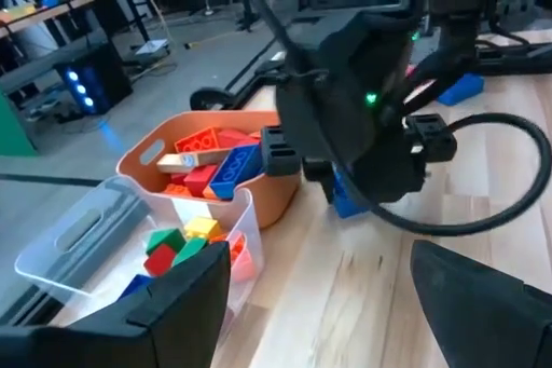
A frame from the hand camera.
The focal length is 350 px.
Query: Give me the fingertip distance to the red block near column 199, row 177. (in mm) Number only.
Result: 307
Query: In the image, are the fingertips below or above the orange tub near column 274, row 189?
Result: below
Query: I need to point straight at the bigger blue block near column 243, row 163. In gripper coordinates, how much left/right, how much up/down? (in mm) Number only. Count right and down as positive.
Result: (-59, 38)
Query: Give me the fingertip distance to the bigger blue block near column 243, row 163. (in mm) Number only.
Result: 275
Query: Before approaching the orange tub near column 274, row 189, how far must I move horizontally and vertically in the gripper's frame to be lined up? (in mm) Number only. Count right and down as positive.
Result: (-26, 65)
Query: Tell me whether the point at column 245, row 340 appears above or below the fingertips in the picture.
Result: below
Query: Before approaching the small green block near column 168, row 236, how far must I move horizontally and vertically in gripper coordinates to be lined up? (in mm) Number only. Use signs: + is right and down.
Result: (-136, 108)
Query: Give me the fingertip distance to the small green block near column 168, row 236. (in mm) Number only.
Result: 290
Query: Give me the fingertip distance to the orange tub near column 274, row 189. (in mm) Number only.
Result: 267
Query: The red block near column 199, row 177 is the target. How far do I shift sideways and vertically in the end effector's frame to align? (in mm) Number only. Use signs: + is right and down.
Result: (-110, 58)
